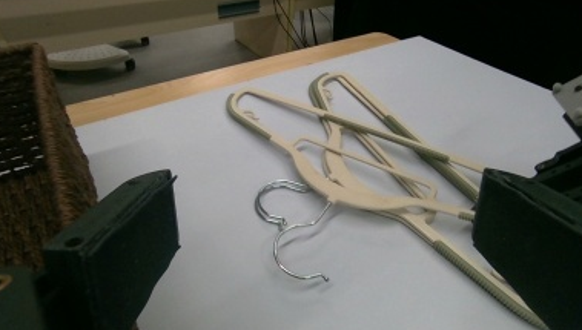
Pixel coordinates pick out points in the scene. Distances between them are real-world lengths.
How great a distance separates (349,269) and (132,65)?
1.859 m

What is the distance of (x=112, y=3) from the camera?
1225mm

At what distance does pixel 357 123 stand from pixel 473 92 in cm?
22.6

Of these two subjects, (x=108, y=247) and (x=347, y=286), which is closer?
(x=108, y=247)

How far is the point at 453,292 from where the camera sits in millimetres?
253

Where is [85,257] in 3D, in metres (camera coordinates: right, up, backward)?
(-0.036, -0.016, -0.058)

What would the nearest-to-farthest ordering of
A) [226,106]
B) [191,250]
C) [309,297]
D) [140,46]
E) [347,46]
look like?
[309,297], [191,250], [226,106], [347,46], [140,46]

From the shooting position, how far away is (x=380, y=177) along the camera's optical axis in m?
0.347

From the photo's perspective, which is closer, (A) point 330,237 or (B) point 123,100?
(A) point 330,237

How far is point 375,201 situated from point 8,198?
33.1cm

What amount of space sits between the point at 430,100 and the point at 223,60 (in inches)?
64.02

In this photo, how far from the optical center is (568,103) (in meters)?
0.222

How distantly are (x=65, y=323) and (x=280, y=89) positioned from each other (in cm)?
43.9

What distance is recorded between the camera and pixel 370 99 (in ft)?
1.483

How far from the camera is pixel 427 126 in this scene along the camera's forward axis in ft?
1.388

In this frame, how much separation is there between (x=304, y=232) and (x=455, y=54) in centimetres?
50.1

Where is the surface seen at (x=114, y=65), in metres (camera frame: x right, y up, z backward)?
(-0.963, 0.545, -1.805)

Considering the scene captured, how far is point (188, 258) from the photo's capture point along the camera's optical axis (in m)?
0.265

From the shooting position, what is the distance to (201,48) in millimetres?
2021

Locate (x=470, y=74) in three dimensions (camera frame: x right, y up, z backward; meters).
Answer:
(0.296, 0.149, -0.545)

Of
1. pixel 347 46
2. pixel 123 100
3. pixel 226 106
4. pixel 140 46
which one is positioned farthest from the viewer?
pixel 140 46

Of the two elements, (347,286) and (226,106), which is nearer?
(347,286)

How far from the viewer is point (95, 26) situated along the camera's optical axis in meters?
1.238
